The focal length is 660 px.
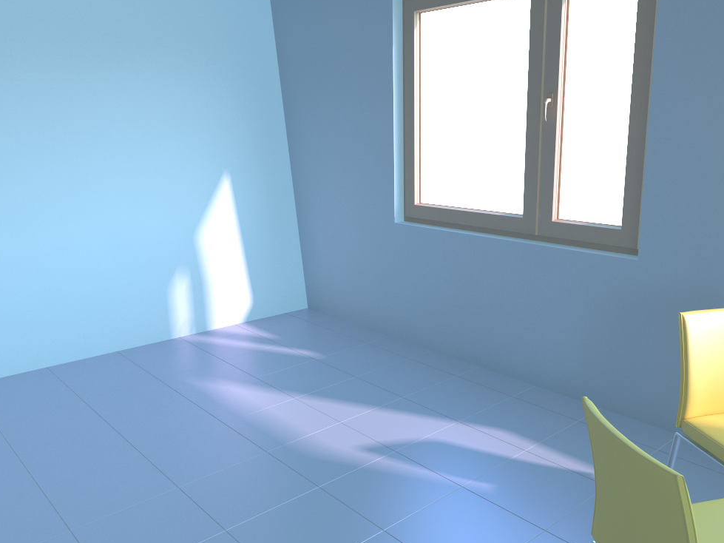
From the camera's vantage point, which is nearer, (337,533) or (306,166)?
(337,533)

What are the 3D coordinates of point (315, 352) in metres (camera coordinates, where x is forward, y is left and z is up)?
(3.80, 0.27, -0.47)

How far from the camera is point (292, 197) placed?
4.57 m

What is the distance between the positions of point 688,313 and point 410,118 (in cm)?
204

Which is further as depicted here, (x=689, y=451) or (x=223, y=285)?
(x=223, y=285)

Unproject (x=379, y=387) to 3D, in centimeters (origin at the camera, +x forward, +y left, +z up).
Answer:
(330, -9, -58)

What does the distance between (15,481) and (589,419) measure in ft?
7.09

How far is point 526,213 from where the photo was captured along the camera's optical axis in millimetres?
3207

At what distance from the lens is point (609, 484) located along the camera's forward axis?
1.43m

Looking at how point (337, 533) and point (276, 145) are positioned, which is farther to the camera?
point (276, 145)

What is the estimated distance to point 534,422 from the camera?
2.89 metres

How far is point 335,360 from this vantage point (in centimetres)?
367

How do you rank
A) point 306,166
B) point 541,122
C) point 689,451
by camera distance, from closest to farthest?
point 689,451, point 541,122, point 306,166

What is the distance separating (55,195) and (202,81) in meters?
1.16

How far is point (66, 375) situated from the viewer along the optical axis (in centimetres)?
354

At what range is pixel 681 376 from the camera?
2.08m

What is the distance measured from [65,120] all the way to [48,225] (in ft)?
1.92

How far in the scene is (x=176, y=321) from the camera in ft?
13.4

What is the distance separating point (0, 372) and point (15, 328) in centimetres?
25

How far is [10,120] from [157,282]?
117cm

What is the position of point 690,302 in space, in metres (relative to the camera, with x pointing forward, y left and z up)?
(2.62, -1.31, -0.13)

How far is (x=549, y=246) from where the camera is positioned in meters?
3.08

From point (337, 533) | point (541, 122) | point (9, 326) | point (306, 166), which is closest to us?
point (337, 533)
